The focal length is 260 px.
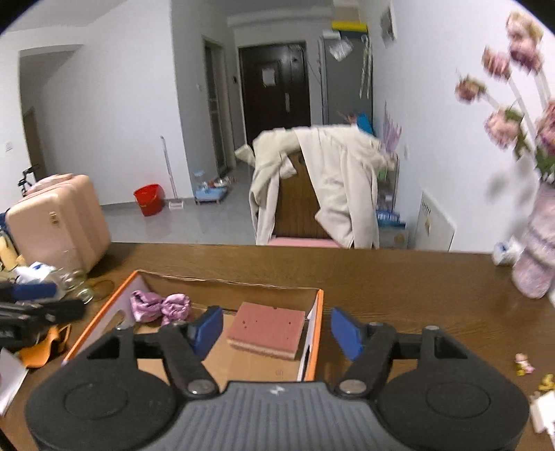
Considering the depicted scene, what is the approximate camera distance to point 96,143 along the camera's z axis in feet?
7.984

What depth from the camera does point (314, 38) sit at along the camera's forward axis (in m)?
3.197

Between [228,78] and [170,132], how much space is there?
72.80 inches

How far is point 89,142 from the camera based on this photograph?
2.427m

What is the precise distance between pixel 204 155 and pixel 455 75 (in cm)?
283.1

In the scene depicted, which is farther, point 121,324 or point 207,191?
point 207,191

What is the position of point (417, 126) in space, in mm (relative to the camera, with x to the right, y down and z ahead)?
(820, -735, 1241)

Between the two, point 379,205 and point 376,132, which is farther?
point 376,132

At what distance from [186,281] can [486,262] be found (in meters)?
0.648

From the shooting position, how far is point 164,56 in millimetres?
1870

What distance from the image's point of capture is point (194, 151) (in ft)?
8.770

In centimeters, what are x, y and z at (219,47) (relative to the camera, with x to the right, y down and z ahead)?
(-88.5, -301.5, 288.2)

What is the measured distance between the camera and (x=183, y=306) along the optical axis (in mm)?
385

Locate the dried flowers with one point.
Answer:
(513,86)

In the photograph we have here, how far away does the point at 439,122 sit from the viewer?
0.948 metres

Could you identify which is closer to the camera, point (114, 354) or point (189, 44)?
point (114, 354)

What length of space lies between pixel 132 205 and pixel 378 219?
2.850m

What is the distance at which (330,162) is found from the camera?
935 millimetres
